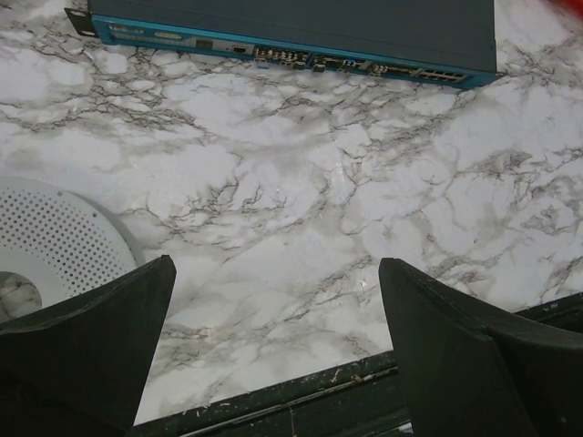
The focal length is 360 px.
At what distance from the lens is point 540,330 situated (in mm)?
79

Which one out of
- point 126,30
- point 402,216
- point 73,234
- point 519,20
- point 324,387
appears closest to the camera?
point 73,234

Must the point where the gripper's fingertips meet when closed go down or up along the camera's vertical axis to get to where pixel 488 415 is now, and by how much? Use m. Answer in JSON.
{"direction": "down", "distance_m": 0.021}

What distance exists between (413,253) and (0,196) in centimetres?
41.3

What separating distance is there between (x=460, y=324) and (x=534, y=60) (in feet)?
1.896

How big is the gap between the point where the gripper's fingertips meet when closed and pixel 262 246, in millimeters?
242

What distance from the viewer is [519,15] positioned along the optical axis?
49.8cm

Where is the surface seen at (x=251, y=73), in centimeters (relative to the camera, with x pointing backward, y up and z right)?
(-39.1, 16.5, -4.6)

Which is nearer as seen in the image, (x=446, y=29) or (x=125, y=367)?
(x=125, y=367)

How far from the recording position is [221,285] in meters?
0.376

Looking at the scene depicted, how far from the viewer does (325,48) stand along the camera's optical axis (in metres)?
0.369

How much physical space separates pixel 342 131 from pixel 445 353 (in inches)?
14.02

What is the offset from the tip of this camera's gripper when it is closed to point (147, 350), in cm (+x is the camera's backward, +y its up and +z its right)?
(2.5, -2.6, -4.5)

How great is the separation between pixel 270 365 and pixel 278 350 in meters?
0.019

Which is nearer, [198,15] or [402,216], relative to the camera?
[198,15]

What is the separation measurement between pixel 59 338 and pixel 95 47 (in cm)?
36.5

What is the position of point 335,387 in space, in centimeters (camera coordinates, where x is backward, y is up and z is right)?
(-41.0, -19.0, 4.8)

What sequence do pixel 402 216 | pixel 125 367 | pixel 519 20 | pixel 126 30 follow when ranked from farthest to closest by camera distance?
pixel 519 20, pixel 402 216, pixel 126 30, pixel 125 367

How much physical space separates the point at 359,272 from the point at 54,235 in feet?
1.000

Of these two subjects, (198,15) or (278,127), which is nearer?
(198,15)

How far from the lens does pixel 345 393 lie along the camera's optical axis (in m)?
0.412

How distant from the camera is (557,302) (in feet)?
1.650

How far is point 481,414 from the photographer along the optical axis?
7.5 centimetres

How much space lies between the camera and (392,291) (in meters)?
0.146

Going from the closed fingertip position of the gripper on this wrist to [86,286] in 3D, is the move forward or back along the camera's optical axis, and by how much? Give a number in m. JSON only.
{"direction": "forward", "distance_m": 0.133}

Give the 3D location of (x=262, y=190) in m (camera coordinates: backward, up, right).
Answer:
(-0.391, 0.035, -0.034)

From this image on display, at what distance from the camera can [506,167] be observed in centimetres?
48.4
